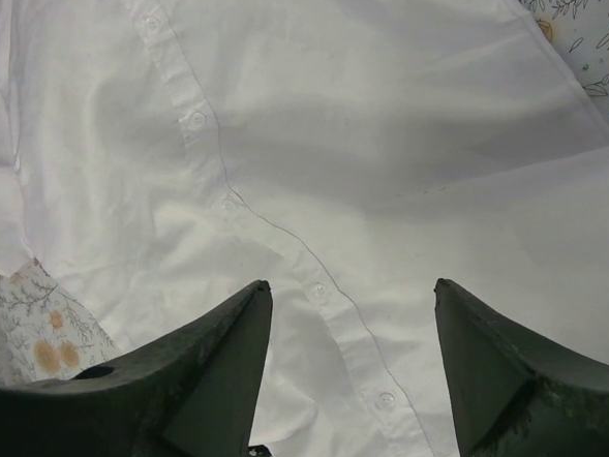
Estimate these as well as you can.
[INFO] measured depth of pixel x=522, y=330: 9 centimetres
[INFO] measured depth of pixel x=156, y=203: 37 centimetres
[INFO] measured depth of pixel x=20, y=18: 38 centimetres
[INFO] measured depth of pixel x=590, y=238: 23 centimetres
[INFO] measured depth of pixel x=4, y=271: 44 centimetres
